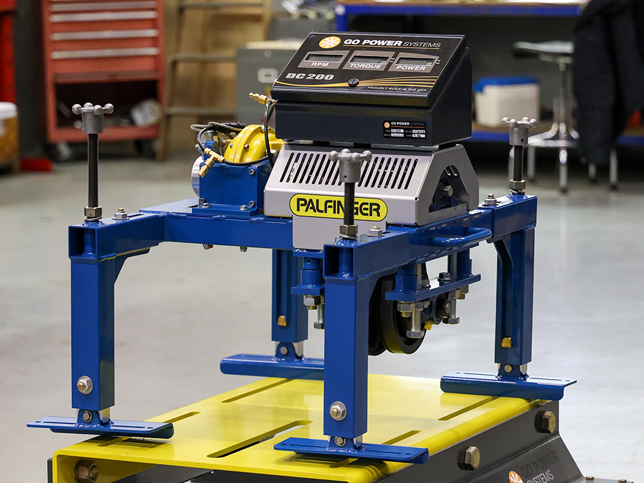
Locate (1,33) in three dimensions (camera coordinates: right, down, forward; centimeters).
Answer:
(-204, -133, 1194)

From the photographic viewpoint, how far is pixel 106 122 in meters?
12.8

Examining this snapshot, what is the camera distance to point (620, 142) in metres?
10.9

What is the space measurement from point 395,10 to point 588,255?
401cm

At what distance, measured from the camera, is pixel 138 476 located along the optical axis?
3.50 meters

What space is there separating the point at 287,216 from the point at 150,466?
541 millimetres

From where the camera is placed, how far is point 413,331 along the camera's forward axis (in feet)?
11.4

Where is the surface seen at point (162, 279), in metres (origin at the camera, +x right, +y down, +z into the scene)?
(-0.62, 0.15, 7.30)

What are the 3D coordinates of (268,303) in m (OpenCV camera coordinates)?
(-0.19, 0.22, 6.72)

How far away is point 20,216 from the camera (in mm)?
9429

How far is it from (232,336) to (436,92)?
278cm

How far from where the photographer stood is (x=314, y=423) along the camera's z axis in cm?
374

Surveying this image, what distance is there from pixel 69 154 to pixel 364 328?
10.0 metres

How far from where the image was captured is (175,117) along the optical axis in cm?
1378

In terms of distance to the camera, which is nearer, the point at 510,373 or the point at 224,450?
the point at 224,450

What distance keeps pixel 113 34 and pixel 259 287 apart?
18.5ft

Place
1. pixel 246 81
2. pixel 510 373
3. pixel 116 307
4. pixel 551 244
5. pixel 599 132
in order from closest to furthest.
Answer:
1. pixel 510 373
2. pixel 116 307
3. pixel 551 244
4. pixel 599 132
5. pixel 246 81

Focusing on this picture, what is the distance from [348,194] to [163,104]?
987 cm

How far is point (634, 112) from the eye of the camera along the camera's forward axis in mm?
10253

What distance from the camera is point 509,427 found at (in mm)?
3884

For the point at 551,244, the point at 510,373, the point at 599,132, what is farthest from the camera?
the point at 599,132

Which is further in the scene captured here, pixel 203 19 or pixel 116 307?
pixel 203 19

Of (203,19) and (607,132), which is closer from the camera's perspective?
(607,132)
